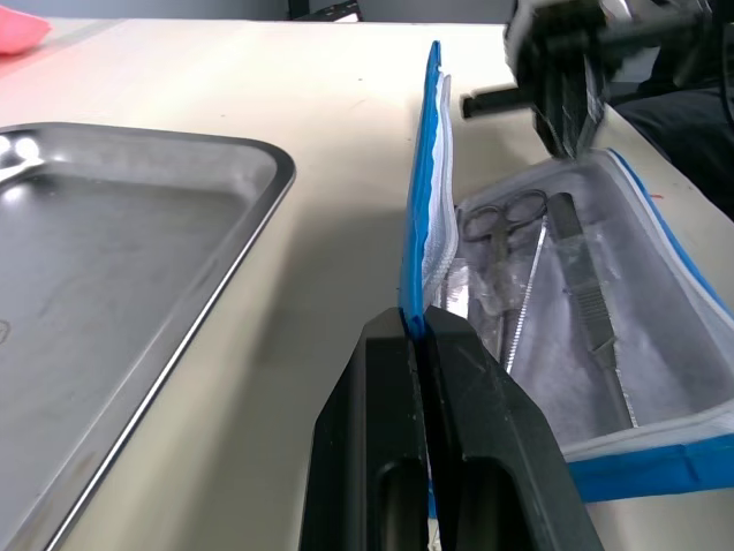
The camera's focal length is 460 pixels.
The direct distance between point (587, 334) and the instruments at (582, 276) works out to 2.7 centimeters.
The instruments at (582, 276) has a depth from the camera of 16.7 centimeters.
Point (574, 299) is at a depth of 16.2 centimeters.
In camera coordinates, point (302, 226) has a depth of 24.5 centimeters.
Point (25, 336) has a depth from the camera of 18.8 centimeters.
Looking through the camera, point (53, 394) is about 16.7 centimeters away.
